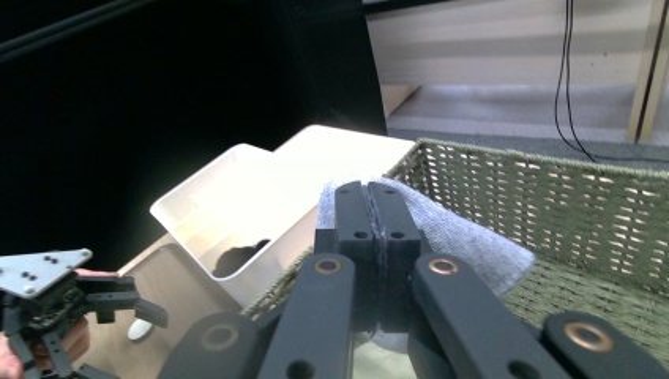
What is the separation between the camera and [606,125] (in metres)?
1.326

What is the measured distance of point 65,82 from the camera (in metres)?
1.068

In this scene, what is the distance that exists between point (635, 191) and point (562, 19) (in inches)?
47.89

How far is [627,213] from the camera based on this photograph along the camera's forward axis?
0.266 meters

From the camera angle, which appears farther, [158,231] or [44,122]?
[158,231]

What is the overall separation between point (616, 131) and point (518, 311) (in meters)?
1.415

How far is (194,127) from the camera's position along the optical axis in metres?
1.402

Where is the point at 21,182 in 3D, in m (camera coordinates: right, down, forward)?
(-0.961, -0.017, 1.046)

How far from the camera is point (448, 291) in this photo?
2.49 inches

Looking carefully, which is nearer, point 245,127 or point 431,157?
point 431,157

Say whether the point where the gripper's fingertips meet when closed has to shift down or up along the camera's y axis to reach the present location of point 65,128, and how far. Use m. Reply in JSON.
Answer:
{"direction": "up", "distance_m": 0.197}

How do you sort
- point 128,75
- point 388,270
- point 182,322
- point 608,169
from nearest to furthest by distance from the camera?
point 388,270
point 608,169
point 182,322
point 128,75

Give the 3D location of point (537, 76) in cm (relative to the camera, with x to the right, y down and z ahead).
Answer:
(80.2, -43.9, 134.0)

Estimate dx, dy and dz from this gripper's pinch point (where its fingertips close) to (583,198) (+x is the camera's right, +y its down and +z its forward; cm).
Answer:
(19.9, 0.2, 17.1)

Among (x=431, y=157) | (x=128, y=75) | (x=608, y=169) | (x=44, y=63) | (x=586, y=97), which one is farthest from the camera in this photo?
(x=586, y=97)

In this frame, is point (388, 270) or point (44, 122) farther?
point (44, 122)

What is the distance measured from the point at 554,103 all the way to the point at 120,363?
1752mm

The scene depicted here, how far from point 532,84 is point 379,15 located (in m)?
0.741

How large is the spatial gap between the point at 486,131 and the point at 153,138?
4.780ft

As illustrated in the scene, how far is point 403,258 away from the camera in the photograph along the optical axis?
0.263 ft

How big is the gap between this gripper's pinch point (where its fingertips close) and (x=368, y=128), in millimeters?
1529

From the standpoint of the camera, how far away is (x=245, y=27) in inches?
58.04

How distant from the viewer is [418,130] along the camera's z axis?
1.859 metres

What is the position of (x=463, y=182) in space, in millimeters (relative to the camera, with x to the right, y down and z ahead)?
(139, -6, 369)

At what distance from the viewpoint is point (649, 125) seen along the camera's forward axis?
1.214 m

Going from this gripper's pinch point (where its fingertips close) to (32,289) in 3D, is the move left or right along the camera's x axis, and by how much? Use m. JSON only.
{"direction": "left", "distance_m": 0.274}

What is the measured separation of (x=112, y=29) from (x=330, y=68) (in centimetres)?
80.5
